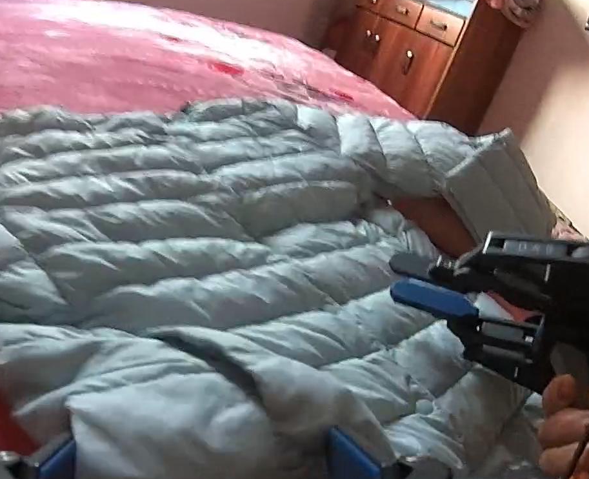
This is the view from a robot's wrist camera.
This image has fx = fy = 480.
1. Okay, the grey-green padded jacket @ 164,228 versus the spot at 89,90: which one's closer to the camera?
the grey-green padded jacket @ 164,228
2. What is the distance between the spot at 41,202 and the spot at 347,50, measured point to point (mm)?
approx. 2274 mm
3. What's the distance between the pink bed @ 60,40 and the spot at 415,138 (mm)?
approx. 617 mm
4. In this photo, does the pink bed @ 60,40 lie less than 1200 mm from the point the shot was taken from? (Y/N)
Y
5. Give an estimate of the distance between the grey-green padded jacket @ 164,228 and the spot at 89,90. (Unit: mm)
approx. 360 mm
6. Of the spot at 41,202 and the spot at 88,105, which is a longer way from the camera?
the spot at 88,105
